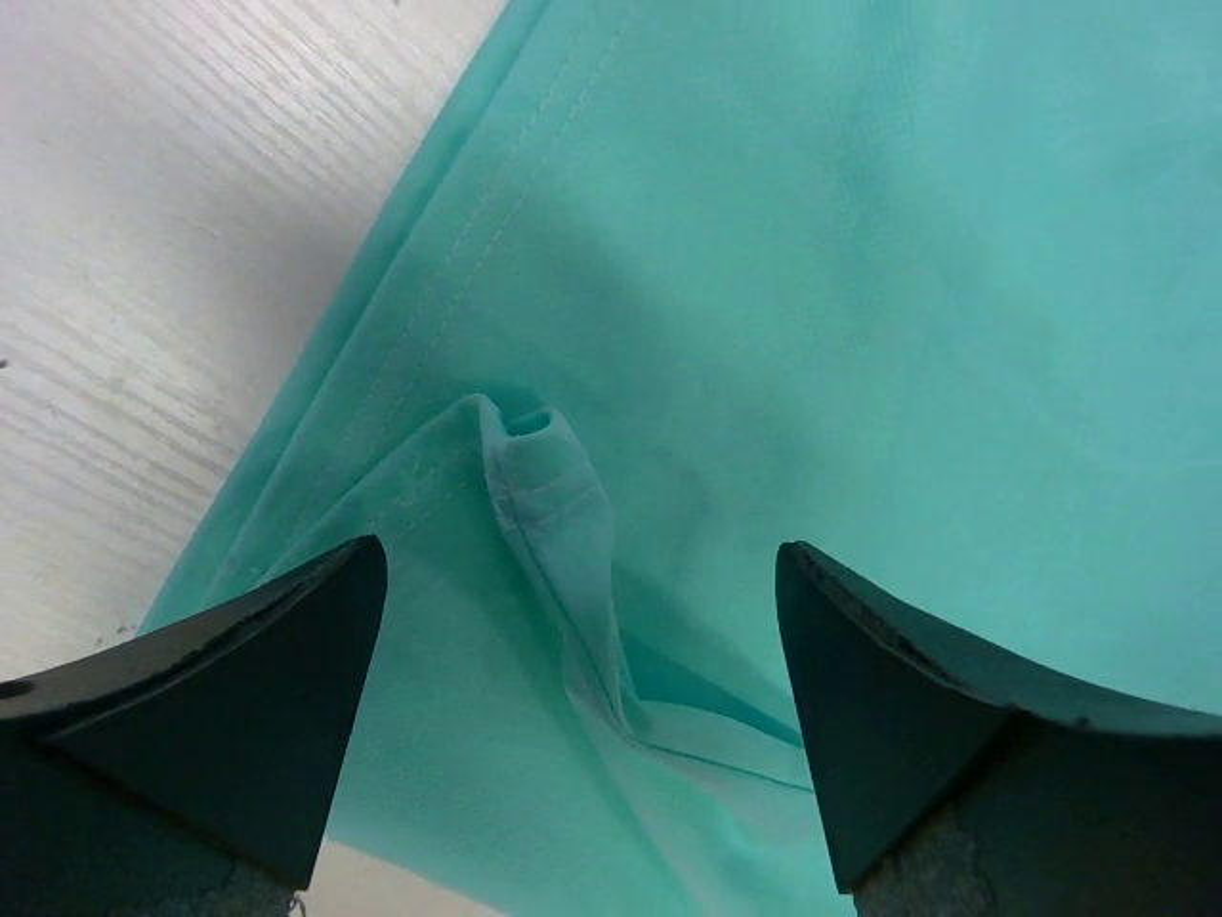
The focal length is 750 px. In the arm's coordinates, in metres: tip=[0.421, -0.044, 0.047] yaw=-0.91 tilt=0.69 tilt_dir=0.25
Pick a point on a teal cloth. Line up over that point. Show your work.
Teal cloth: at (718, 281)
Going straight down, the gripper lands at: (558, 522)
Gap right in the image ≈ 0.038 m
Gap up in the image ≈ 0.052 m
Image right, in the arm's axes = (cos(yaw), sin(yaw)) = (cos(-0.91), sin(-0.91)) = (0.614, -0.790)
Image up, in the arm's axes = (-sin(yaw), cos(yaw)) = (0.790, 0.614)
Move = gap right × image right + gap up × image up = 0.038 × (0.614, -0.790) + 0.052 × (0.790, 0.614) = (0.064, 0.002) m
New position = tip + move = (0.421, -0.044) + (0.064, 0.002) = (0.485, -0.042) m
Length of the move = √(0.064² + 0.002²) = 0.064 m
Lined up before moving (within 0.02 m)? 0.064 ≥ 0.02, so no
